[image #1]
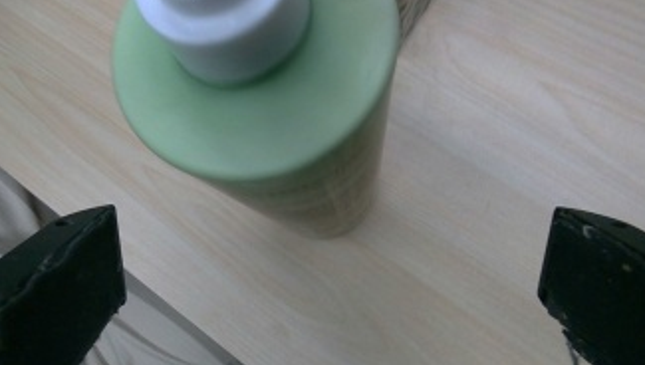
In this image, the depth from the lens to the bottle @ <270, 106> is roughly 10.3 centimetres.
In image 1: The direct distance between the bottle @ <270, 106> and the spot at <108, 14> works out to 30.3 centimetres.
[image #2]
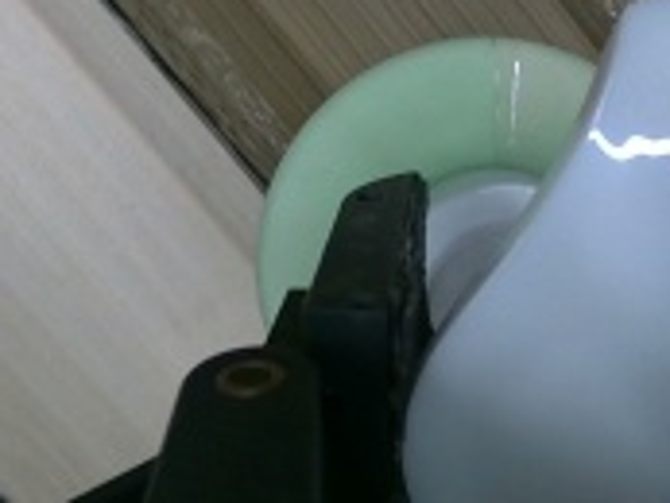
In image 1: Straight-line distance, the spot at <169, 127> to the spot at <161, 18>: 3.1 centimetres.
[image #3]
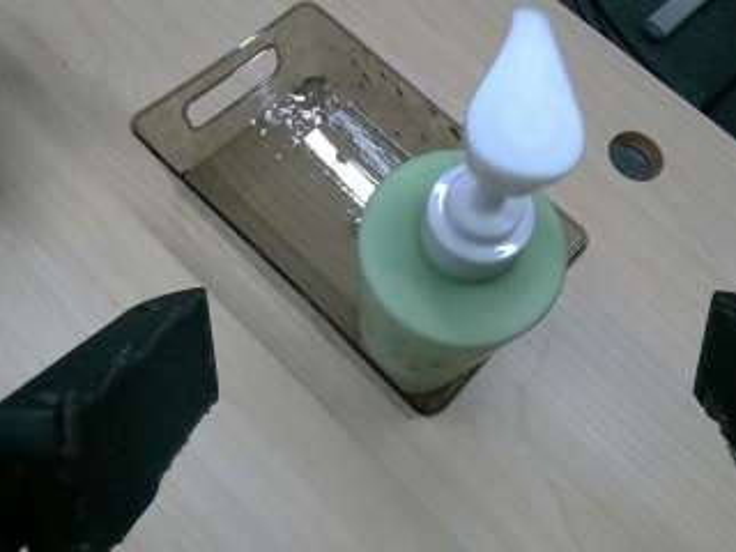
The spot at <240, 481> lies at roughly 32.9 centimetres from the camera.
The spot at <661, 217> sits 39.3 centimetres from the camera.
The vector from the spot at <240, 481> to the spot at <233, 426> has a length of 3.5 centimetres.
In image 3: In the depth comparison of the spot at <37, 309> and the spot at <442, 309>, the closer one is the spot at <442, 309>.
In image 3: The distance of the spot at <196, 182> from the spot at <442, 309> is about 28.3 centimetres.
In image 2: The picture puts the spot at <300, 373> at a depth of 7.5 centimetres.
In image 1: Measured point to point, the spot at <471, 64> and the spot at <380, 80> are 21.5 centimetres apart.
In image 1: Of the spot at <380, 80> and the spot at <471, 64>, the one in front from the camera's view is the spot at <380, 80>.
